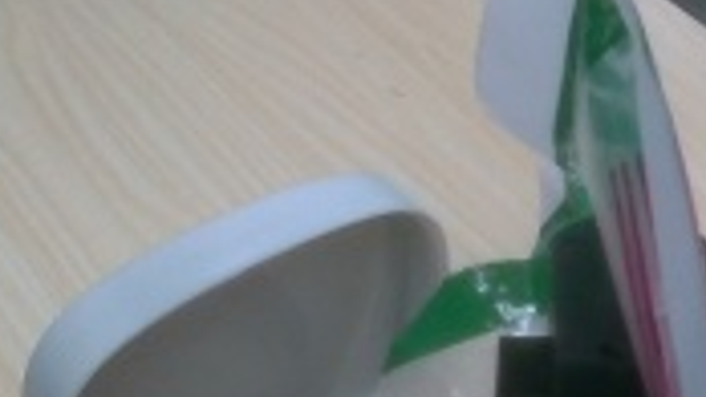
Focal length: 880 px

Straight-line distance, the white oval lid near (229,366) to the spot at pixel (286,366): 1.6 cm.
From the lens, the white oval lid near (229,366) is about 14.9 cm away.
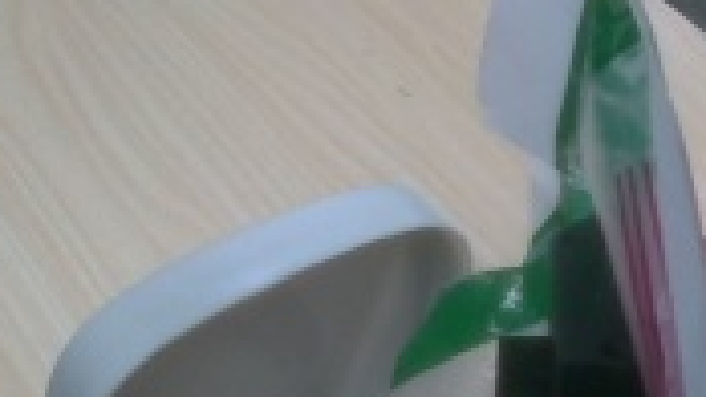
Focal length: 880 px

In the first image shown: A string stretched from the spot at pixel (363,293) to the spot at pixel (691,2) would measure 161.8 cm.
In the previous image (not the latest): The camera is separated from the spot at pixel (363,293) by 16.1 cm.
